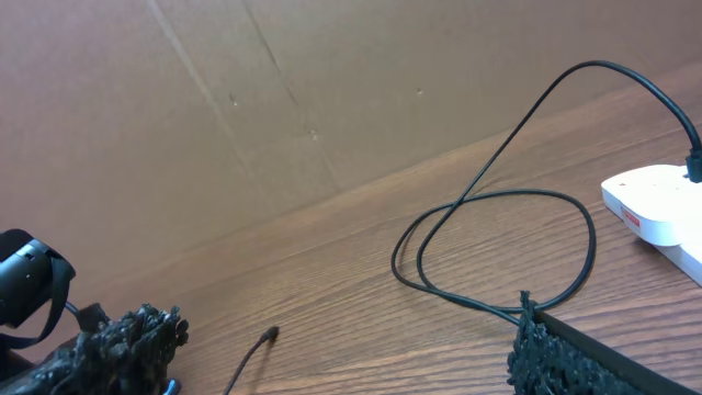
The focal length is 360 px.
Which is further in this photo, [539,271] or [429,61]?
[429,61]

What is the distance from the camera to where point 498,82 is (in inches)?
21.51

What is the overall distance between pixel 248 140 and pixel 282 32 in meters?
0.194

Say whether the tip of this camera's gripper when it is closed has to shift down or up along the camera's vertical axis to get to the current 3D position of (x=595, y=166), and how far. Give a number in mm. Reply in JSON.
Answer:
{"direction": "up", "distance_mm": 69}

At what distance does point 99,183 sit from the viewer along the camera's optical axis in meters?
0.714

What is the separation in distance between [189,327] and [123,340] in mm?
479

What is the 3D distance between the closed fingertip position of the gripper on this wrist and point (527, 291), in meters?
0.241

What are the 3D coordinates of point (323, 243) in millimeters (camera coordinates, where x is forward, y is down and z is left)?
(530, 70, 37)

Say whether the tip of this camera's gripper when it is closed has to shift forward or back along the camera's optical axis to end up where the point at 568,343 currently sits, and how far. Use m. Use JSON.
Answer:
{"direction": "back", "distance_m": 0.021}

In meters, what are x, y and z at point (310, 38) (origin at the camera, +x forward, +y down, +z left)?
(0.550, -0.244, 0.057)

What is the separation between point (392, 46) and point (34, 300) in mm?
520

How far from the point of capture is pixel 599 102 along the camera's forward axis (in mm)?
518

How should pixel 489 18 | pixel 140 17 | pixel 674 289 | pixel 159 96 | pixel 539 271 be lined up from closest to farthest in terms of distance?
pixel 674 289, pixel 539 271, pixel 489 18, pixel 140 17, pixel 159 96

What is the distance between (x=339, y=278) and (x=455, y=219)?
0.520ft

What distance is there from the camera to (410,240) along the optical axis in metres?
0.436

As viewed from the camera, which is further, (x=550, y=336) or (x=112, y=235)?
(x=112, y=235)

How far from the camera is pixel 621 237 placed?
30.4 centimetres

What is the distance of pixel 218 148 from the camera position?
25.68 inches

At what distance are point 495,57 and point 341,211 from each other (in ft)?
1.094

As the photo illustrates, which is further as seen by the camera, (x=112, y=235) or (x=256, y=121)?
(x=112, y=235)

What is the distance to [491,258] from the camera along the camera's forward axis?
0.351 metres

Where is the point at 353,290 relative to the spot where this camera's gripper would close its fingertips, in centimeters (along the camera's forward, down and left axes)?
(31.1, 7.2, -0.7)

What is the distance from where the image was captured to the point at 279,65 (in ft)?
1.885

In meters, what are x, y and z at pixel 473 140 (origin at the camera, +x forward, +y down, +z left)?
(0.592, -0.092, -0.209)

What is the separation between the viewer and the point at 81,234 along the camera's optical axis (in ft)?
2.552

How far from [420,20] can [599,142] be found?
29.2cm

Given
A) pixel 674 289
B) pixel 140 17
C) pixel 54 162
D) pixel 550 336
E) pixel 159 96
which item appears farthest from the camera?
pixel 54 162
